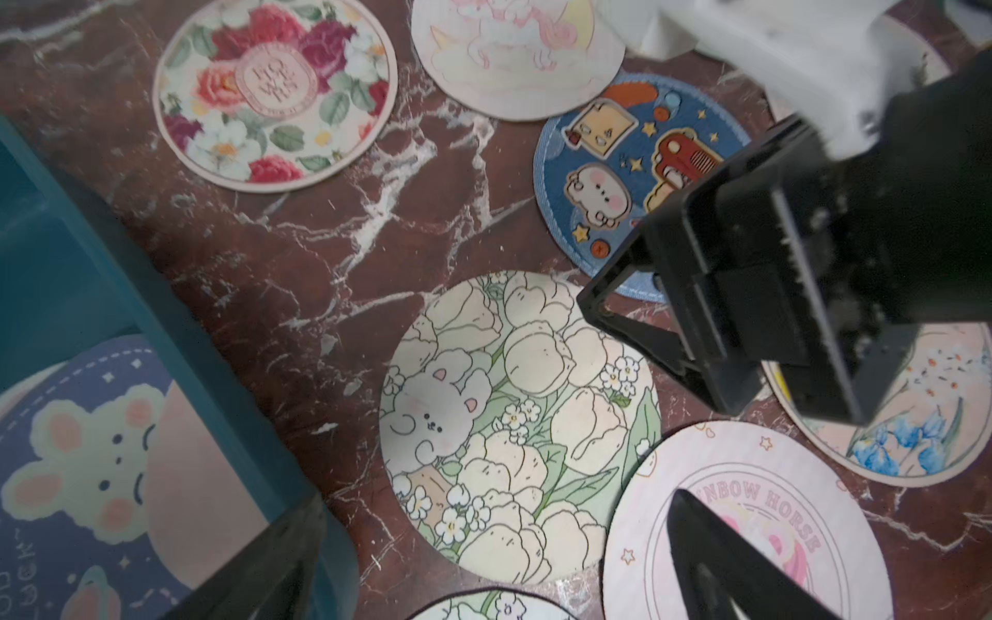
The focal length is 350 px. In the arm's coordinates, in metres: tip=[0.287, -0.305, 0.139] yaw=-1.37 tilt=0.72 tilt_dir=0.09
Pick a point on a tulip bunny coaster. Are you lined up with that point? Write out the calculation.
Tulip bunny coaster: pixel (515, 424)
Going straight down, the gripper lands at: (477, 446)
Offset right in the picture: about 0.025 m
Offset up in the picture: about 0.012 m
Picture right, in the arm's axes = (cos(yaw), sin(yaw)) = (cos(-1.37), sin(-1.37)) = (0.199, -0.980)
Picture up, in the arm's axes = (-sin(yaw), cos(yaw)) = (0.980, 0.199)
Move = offset right * picture right + offset up * picture up = 0.025 * (0.199, -0.980) + 0.012 * (0.980, 0.199) = (0.017, -0.022) m
New position = tip + move = (0.287, -0.305) + (0.017, -0.022) = (0.304, -0.327) m
Length of the move = sqrt(0.017^2 + (-0.022)^2) = 0.028 m
Lined up (within 0.02 m)? 0.028 >= 0.02, so no
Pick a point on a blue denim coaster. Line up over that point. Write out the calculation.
Blue denim coaster: pixel (606, 177)
Going straight down, the gripper lands at: (477, 446)
Offset right in the picture: about 0.098 m
Offset up in the picture: about 0.180 m
Picture right, in the arm's axes = (cos(yaw), sin(yaw)) = (cos(-1.37), sin(-1.37)) = (0.199, -0.980)
Picture up, in the arm's axes = (-sin(yaw), cos(yaw)) = (0.980, 0.199)
Move = offset right * picture right + offset up * picture up = 0.098 * (0.199, -0.980) + 0.180 * (0.980, 0.199) = (0.196, -0.060) m
New position = tip + move = (0.287, -0.305) + (0.196, -0.060) = (0.483, -0.365) m
Length of the move = sqrt(0.196^2 + (-0.060)^2) = 0.205 m
Lined up already (within 0.02 m)? 0.205 >= 0.02, so no
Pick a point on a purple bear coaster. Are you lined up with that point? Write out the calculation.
Purple bear coaster: pixel (92, 456)
Going straight down, the gripper lands at: (477, 446)
Offset right in the picture: about -0.211 m
Offset up in the picture: about -0.001 m
Picture right, in the arm's axes = (cos(yaw), sin(yaw)) = (cos(-1.37), sin(-1.37)) = (0.199, -0.980)
Picture up, in the arm's axes = (-sin(yaw), cos(yaw)) = (0.980, 0.199)
Move = offset right * picture right + offset up * picture up = -0.211 * (0.199, -0.980) + (-0.001) * (0.980, 0.199) = (-0.043, 0.207) m
New position = tip + move = (0.287, -0.305) + (-0.043, 0.207) = (0.244, -0.098) m
Length of the move = sqrt((-0.043)^2 + 0.207^2) = 0.211 m
Lined up (within 0.02 m)? 0.211 >= 0.02, so no
